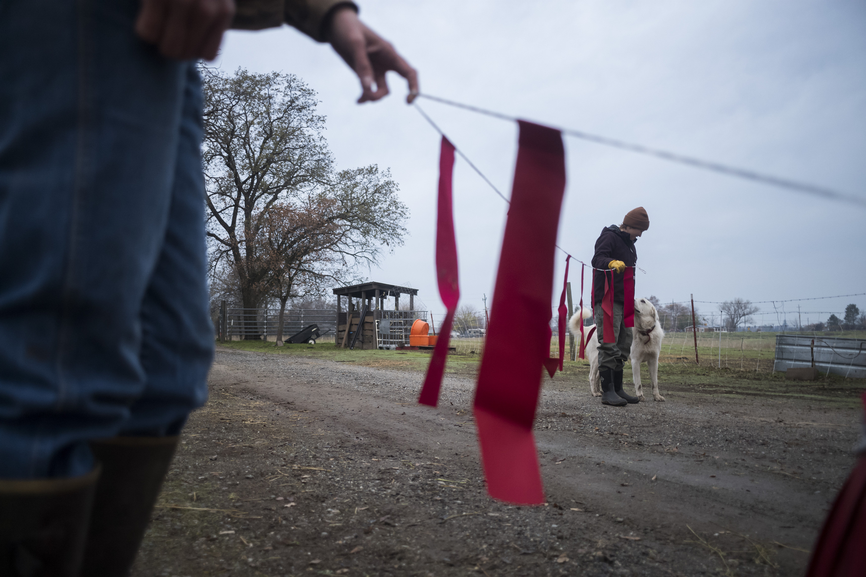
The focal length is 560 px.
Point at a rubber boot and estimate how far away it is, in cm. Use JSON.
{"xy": [124, 499], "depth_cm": 102.4}
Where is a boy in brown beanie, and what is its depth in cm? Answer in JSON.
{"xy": [615, 260], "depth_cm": 424.2}
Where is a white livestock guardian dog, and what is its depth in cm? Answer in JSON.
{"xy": [637, 352], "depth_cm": 462.9}
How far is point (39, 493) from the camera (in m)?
0.888
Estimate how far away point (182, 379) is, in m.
1.047
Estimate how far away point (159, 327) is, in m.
1.031
